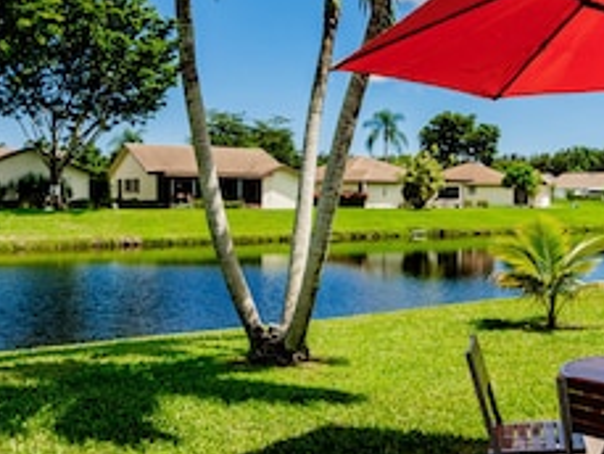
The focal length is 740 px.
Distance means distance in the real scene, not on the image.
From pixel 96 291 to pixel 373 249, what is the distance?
18.9m

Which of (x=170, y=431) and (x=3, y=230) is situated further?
(x=3, y=230)

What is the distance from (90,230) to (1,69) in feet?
34.5

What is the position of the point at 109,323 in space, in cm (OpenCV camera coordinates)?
(-392, 202, 1623)

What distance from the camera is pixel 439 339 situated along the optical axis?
10354 millimetres

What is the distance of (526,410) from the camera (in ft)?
21.2

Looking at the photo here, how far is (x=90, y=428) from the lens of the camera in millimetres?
6414

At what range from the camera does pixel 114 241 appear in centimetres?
3748

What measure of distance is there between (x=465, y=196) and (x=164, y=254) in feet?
162

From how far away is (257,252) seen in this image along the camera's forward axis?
117ft

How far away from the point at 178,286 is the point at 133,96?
30.3m

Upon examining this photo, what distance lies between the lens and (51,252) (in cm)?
3505

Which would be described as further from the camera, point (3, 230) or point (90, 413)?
point (3, 230)

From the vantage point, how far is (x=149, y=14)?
158 feet

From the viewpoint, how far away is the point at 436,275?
81.8 feet

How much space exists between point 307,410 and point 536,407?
209 cm

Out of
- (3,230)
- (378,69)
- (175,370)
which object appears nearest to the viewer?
(378,69)

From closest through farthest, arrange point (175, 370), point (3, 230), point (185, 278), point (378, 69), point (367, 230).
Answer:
point (378, 69), point (175, 370), point (185, 278), point (3, 230), point (367, 230)

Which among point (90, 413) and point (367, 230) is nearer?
point (90, 413)

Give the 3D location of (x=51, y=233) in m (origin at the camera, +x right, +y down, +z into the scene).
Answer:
(-11.87, 0.31, 37.94)

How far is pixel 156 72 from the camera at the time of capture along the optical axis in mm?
48650

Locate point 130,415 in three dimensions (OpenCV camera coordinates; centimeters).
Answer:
(-145, 165, 675)

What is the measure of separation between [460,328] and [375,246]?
2847 cm
